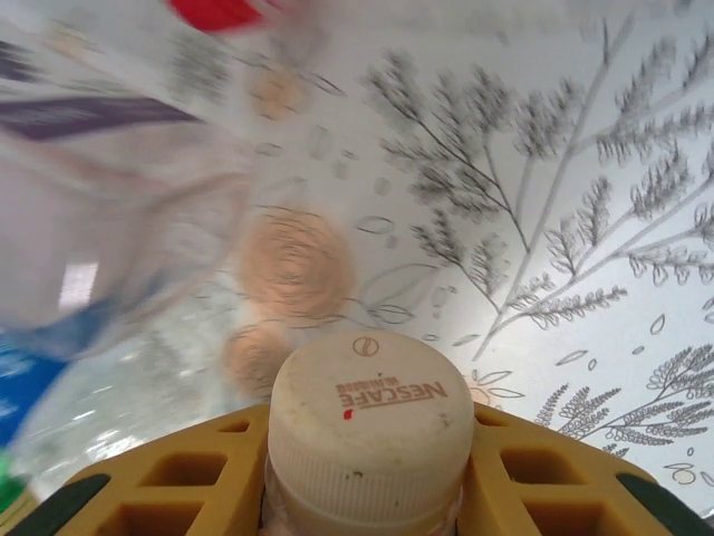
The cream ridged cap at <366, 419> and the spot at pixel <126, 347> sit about 0.137 metres from each other.
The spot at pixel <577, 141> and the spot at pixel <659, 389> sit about 0.077 metres from each other.
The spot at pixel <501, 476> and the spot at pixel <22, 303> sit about 0.117 metres from each other.
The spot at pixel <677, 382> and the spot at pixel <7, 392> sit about 0.179 metres from each other.
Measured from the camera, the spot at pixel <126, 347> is 0.167 metres away.
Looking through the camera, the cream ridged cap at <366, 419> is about 0.063 metres away.
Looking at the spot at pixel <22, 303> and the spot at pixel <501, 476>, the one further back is the spot at pixel <22, 303>.
